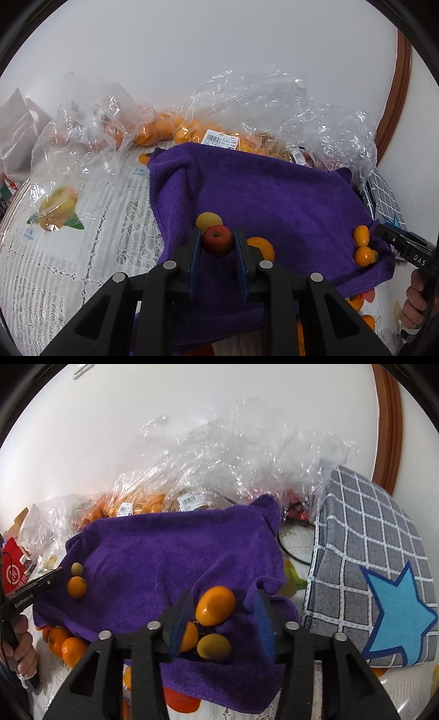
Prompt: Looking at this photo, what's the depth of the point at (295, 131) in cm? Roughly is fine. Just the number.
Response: 31

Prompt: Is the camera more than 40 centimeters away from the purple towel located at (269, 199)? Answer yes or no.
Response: No

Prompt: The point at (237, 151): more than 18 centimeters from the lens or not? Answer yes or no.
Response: Yes

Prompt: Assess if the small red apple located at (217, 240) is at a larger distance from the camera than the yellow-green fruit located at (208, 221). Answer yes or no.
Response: No

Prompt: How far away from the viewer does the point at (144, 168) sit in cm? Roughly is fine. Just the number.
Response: 21

